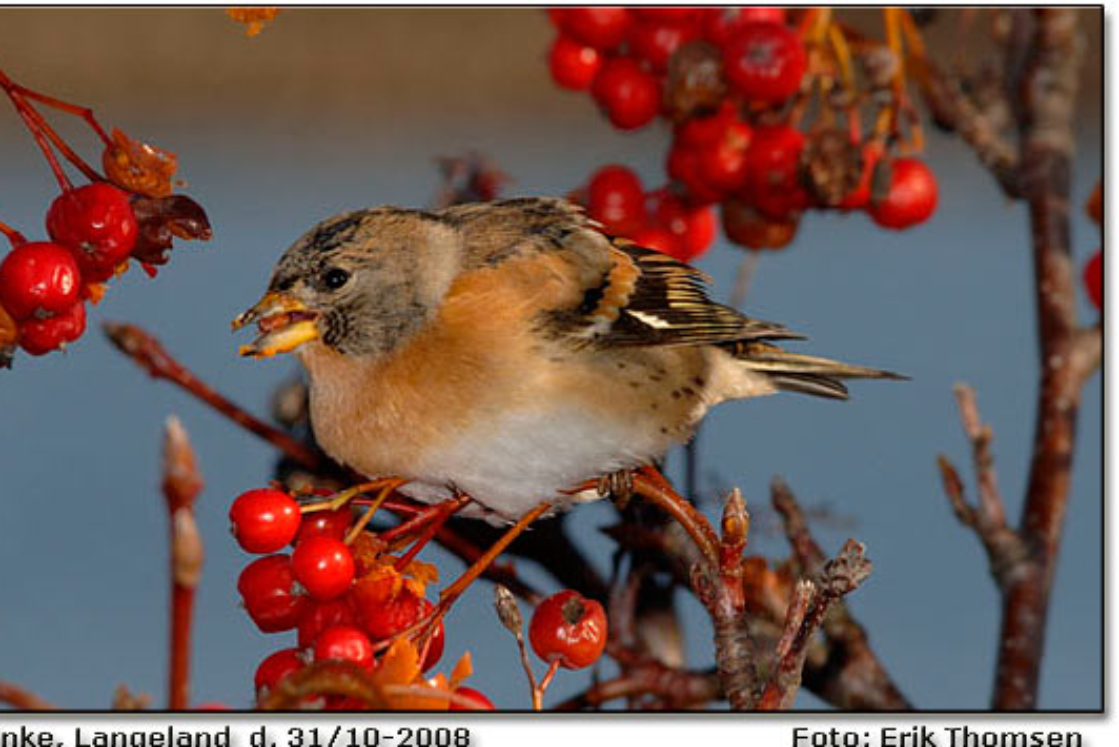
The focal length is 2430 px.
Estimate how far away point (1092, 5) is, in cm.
57.9
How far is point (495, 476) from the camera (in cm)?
56.8
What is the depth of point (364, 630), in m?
0.480
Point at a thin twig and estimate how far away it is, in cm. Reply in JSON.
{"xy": [181, 554], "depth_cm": 46.6}
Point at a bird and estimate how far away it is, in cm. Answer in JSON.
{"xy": [510, 350], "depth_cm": 58.9}
